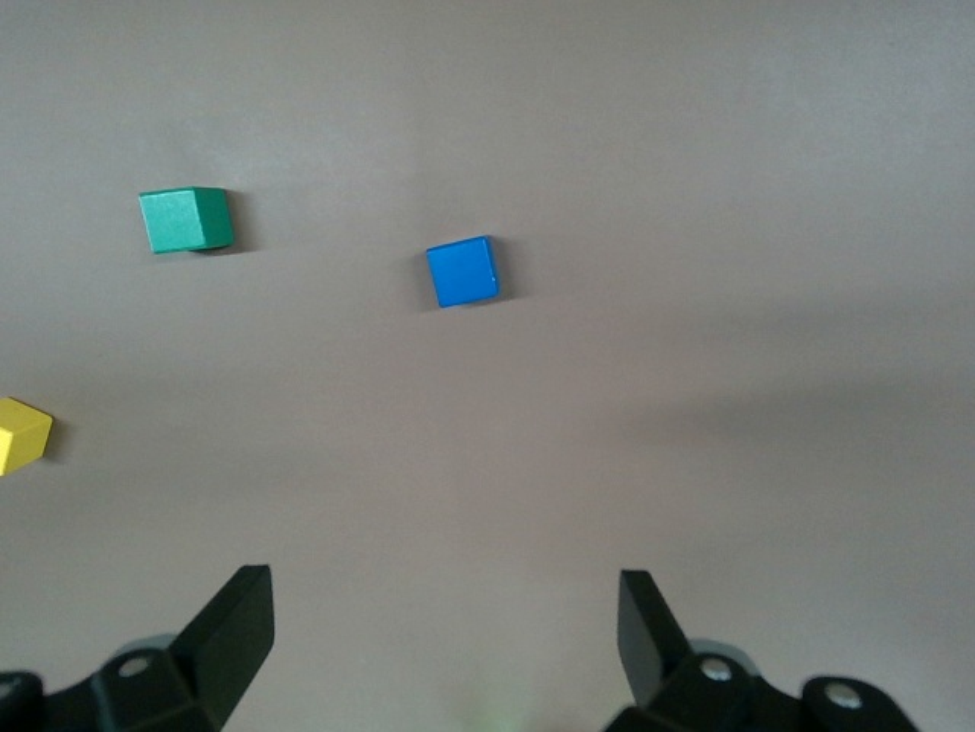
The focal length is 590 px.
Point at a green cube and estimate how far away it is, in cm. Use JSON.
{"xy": [188, 220], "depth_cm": 48.3}
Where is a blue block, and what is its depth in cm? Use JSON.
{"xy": [462, 266], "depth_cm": 48.2}
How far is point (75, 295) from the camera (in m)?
0.56
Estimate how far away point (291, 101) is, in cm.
50.1
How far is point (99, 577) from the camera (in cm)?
63.9
